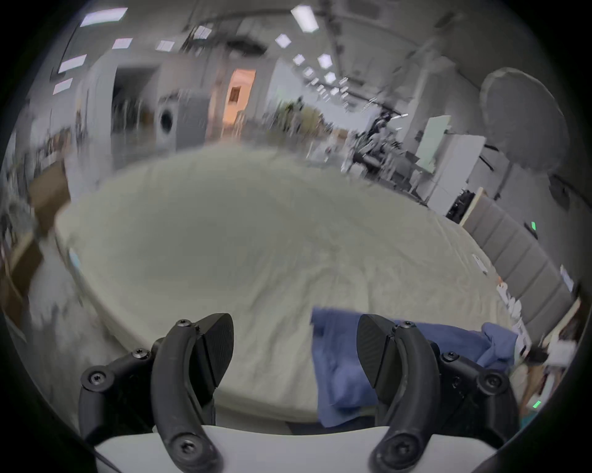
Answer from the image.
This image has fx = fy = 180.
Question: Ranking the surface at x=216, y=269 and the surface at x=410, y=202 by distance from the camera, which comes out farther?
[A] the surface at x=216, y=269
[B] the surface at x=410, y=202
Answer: B

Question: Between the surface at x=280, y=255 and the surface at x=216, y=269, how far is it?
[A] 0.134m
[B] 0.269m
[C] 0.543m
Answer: A

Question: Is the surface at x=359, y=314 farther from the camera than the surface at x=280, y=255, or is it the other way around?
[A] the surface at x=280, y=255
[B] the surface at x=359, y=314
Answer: A

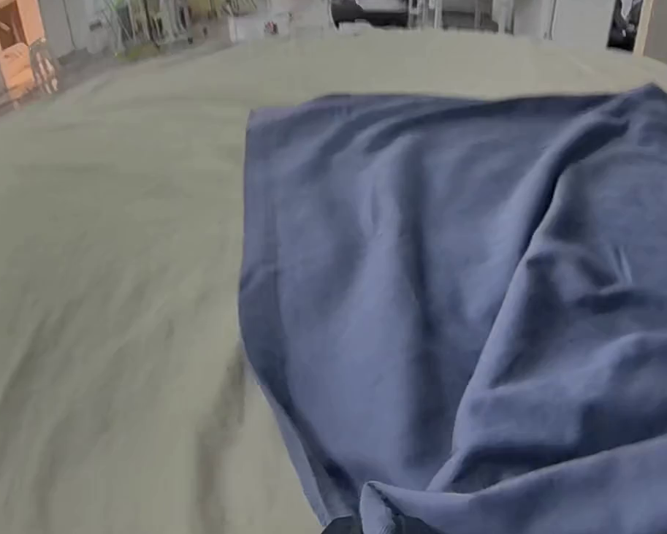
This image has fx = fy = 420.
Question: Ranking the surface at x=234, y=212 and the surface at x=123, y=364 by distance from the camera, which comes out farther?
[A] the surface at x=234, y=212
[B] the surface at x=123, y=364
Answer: A

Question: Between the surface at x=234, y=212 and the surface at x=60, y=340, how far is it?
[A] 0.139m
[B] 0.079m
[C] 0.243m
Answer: A

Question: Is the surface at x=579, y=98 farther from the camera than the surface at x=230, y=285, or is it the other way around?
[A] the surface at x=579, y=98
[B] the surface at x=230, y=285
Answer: A

